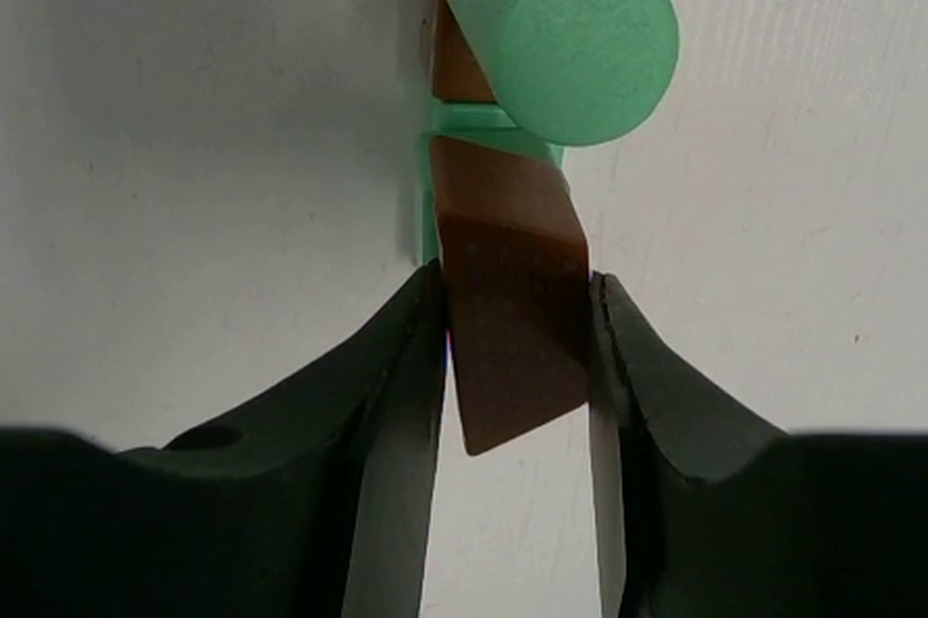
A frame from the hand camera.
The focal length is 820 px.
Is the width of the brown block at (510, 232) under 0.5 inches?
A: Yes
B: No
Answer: B
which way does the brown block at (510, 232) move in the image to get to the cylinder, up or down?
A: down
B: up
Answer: B
